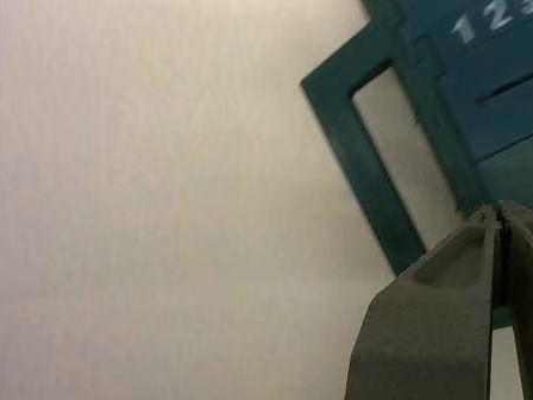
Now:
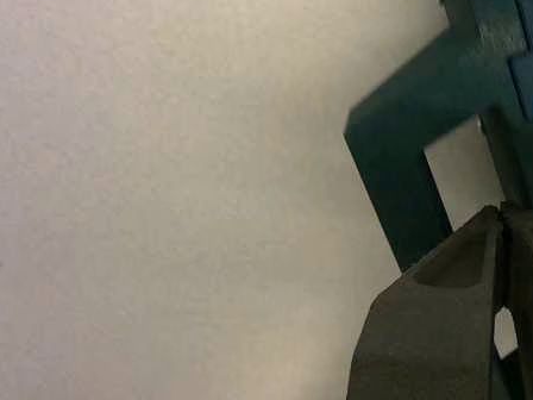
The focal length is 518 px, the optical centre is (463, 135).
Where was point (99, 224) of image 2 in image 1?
[132, 233]
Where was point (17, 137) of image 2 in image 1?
[78, 167]
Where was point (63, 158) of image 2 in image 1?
[109, 181]
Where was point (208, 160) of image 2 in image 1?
[215, 171]
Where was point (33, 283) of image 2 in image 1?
[80, 290]
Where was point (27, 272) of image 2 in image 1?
[76, 279]
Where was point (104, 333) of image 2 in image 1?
[132, 333]
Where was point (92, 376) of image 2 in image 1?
[121, 377]
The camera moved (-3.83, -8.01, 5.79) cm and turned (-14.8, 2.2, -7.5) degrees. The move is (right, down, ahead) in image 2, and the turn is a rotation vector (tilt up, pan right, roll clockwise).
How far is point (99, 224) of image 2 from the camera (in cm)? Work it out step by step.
In image 1: (132, 233)
Lens distortion: small
With the camera's turn undone = (132, 233) rotated by (14.8, -2.2, 7.5) degrees = (103, 53)
Shift in y = 53 - 224 = -171 px
Pixels from centre = 53 - 135 = -82 px
Depth = (focal length · move down - pixels from centre · move ahead) / shift = (518 · (-8.01) - (-82) · 5.79) / (-171) = (-4149.18 - (-474.78)) / (-171) = -3674.4 / (-171) = 21.5 cm
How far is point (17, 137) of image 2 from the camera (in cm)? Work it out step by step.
In image 1: (78, 167)
Lens distortion: too large to triangulate
Depth ≈ 19.9 cm
